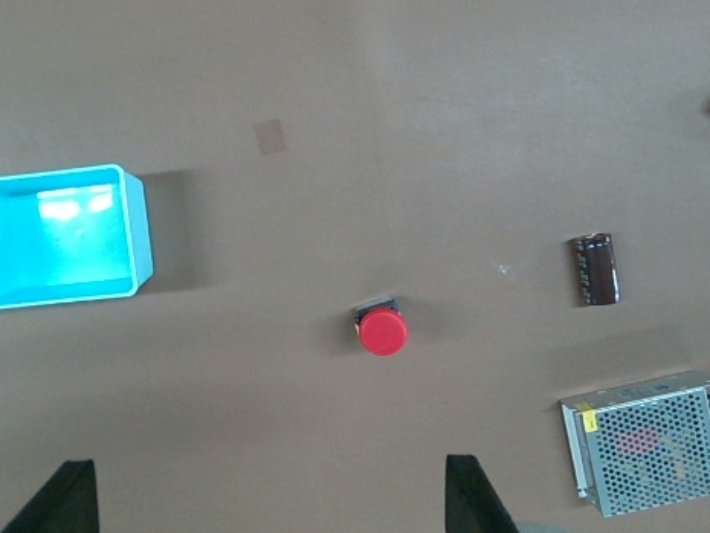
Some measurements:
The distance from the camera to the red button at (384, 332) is 47.6 centimeters.
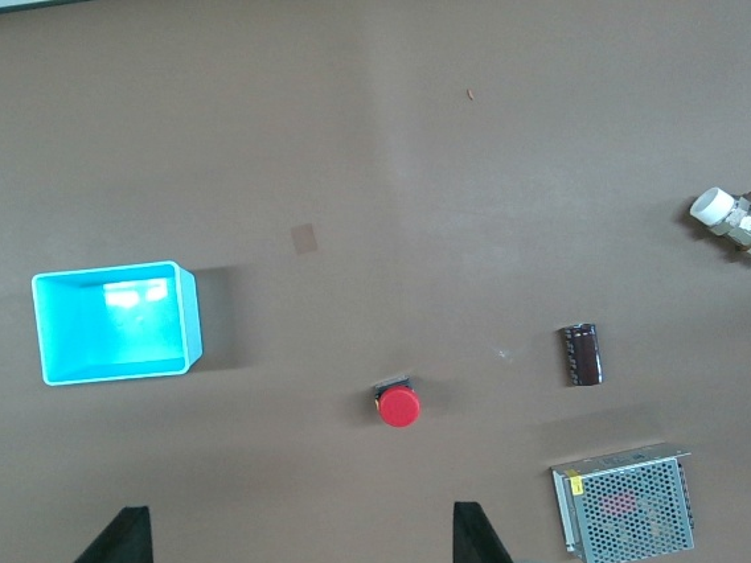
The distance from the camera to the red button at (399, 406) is 48.0 centimeters.
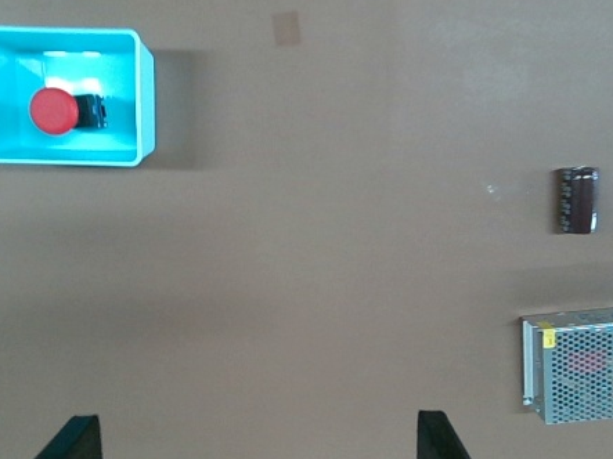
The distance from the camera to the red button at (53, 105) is 42.5 centimeters.
